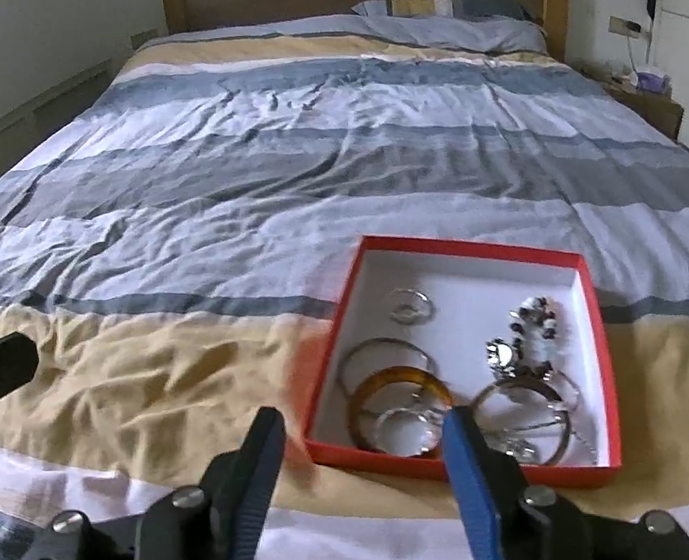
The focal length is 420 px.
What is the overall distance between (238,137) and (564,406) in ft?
2.22

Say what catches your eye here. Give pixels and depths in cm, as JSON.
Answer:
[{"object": "red box", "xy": [611, 386], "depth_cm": 23.9}]

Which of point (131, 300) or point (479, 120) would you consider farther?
point (479, 120)

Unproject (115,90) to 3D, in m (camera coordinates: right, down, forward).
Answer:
(-0.828, -0.693, 1.252)

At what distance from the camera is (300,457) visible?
25.8 cm

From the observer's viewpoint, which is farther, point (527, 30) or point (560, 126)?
point (527, 30)

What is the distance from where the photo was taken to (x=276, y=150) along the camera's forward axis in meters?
0.65

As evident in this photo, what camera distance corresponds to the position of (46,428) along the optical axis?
26.5 cm

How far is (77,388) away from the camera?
1.002ft

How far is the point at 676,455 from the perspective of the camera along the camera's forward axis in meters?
0.21

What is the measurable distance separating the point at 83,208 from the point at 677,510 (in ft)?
2.62

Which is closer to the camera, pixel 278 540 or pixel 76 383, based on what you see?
pixel 278 540

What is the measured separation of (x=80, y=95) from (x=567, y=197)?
2216mm

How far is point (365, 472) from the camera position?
0.25 metres

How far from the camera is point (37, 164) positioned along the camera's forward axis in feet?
2.65

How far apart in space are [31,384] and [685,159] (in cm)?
100.9

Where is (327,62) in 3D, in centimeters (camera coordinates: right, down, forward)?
(-5.8, -67.4, 118.2)

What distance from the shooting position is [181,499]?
0.07 metres
